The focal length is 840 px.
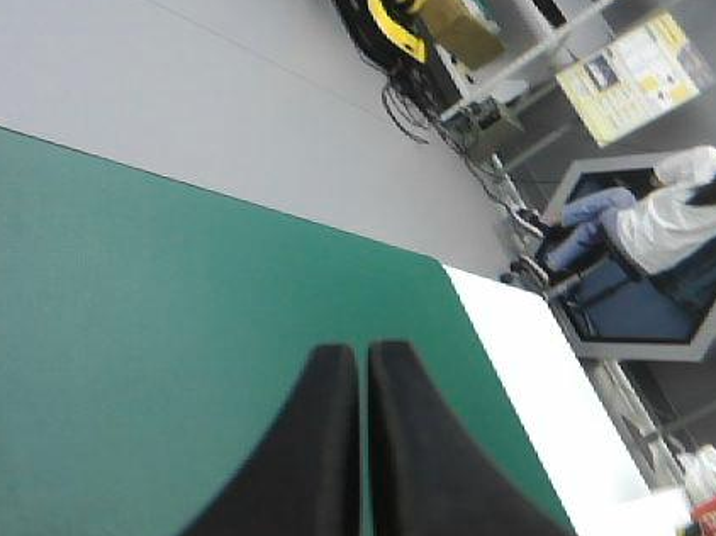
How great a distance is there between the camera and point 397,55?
4236 mm

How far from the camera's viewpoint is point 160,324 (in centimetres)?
59.5

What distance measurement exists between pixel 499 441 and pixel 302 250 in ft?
1.016

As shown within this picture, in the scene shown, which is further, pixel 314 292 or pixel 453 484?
pixel 314 292

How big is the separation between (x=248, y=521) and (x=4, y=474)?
401 millimetres

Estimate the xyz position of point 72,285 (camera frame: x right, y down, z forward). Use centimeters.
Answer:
(-18.5, 1.1, 54.7)

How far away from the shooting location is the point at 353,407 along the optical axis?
100 millimetres

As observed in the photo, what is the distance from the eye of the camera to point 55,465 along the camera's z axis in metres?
0.461

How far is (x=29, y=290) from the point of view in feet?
1.693

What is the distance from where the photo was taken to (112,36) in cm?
213.8

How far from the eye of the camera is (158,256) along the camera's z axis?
2.083 ft

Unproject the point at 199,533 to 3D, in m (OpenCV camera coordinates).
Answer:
(-0.013, 0.022, 0.074)

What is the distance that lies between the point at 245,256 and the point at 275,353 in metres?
0.096

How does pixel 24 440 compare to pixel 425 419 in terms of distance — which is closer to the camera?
pixel 425 419

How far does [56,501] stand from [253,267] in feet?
1.016

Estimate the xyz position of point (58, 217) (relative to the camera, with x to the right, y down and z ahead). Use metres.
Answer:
(-0.204, -0.035, 0.573)

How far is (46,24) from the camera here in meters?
1.920

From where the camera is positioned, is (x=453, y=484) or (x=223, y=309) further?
(x=223, y=309)

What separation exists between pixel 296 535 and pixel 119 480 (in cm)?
44.7

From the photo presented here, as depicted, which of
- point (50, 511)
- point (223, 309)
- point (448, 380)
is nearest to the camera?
point (50, 511)

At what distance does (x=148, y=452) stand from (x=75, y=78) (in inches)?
62.27

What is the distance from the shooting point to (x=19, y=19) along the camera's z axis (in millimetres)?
1850

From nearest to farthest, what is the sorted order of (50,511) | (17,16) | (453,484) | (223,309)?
(453,484) → (50,511) → (223,309) → (17,16)
